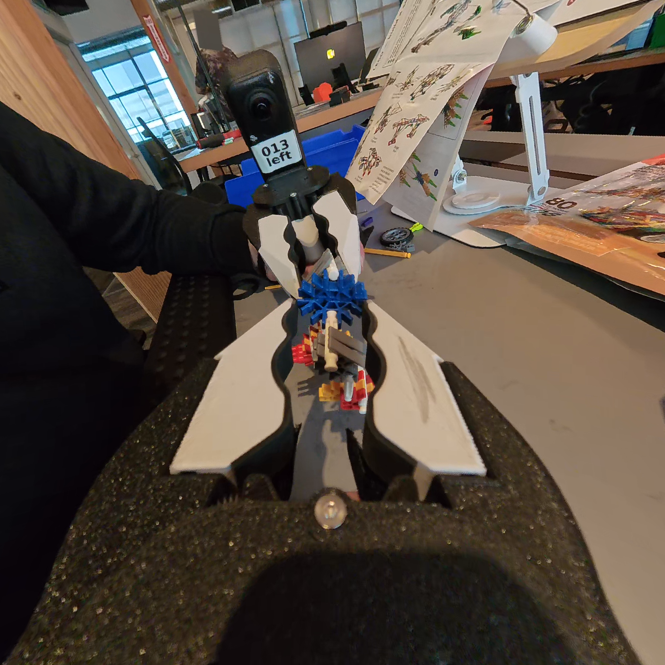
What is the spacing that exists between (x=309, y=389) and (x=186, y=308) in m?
0.219

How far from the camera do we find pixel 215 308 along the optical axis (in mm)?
339

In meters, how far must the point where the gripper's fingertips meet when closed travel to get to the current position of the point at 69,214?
0.361

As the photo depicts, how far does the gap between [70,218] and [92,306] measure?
127 mm

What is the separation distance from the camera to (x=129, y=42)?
437.3 centimetres

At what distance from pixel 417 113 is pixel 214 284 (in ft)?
1.022

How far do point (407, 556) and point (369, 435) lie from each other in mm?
29

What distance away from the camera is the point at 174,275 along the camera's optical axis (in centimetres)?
46.0

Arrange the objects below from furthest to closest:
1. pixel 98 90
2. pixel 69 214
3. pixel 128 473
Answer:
pixel 98 90 → pixel 69 214 → pixel 128 473

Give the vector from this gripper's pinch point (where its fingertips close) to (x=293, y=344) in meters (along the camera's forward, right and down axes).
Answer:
(0.133, -0.040, 0.027)

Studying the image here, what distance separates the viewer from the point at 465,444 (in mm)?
68

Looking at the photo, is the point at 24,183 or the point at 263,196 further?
the point at 24,183

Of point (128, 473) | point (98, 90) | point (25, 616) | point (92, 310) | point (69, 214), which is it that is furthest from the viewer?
point (98, 90)

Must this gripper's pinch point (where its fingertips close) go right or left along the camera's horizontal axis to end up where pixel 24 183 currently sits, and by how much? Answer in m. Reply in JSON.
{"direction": "left", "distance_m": 0.307}

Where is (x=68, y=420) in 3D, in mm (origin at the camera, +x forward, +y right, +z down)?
(209, -198, 66)

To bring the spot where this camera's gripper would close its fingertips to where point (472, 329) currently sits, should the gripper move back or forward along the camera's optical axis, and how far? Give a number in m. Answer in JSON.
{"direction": "forward", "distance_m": 0.086}

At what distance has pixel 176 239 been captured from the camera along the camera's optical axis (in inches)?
15.35

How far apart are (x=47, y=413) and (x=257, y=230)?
0.659 ft

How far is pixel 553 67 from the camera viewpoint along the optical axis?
22.2 centimetres

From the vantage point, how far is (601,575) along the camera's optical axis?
4.70 inches

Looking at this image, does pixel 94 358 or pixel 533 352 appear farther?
pixel 94 358

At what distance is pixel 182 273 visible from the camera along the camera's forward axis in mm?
435

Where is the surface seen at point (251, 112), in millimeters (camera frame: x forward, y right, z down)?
(210, -61, -165)

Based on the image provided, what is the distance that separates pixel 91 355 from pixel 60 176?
20.8cm

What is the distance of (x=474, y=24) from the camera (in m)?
0.264

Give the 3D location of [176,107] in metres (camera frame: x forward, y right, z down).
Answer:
(4.979, -2.779, -4.015)

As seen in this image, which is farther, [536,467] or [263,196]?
[263,196]
